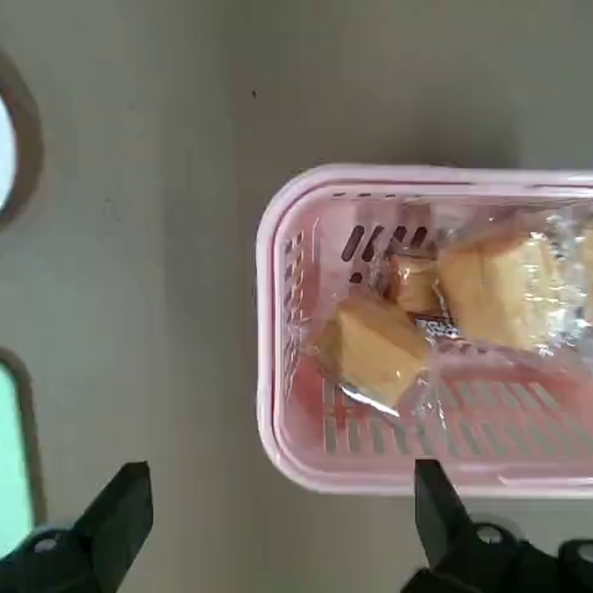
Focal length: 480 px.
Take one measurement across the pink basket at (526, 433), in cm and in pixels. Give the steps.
Physical span ≈ 20.0 cm
Edges: (479, 496), (483, 171)
Span in pixels = sqrt((483 - 479)^2 + (496 - 171)^2) = 325 px
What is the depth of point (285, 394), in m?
0.314
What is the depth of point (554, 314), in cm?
29.3
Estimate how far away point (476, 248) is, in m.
0.322
